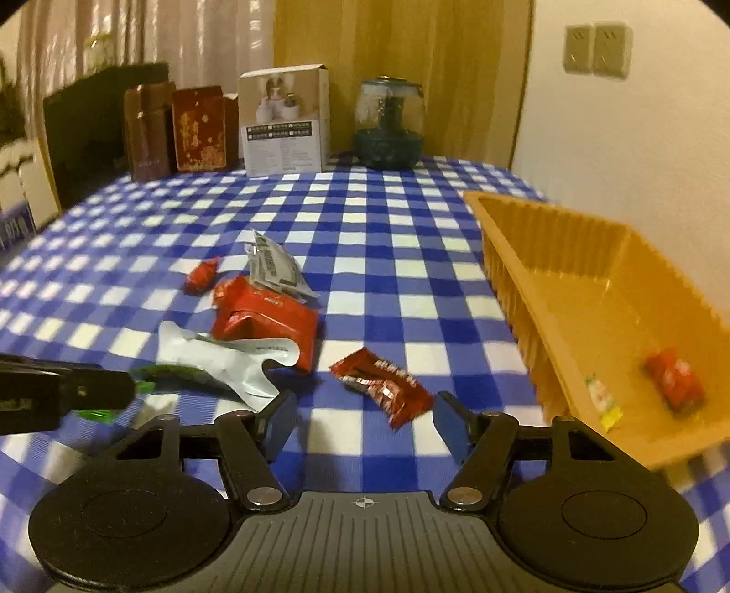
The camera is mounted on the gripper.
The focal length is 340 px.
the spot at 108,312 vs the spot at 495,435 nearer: the spot at 495,435
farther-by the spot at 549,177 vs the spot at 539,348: 34.7 centimetres
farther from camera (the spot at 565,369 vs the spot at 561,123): the spot at 561,123
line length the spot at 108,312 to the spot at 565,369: 33.4 centimetres
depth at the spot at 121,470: 5.4 centimetres
